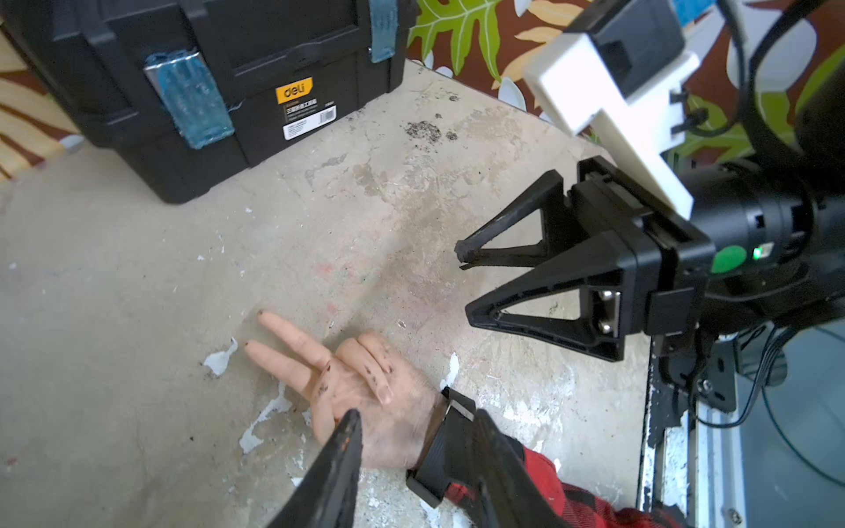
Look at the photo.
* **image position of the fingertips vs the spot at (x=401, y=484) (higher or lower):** higher
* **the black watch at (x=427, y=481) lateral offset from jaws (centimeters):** 0.5 right
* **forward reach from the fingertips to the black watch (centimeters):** 5.5
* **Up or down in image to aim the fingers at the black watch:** down
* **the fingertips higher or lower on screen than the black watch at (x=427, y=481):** higher
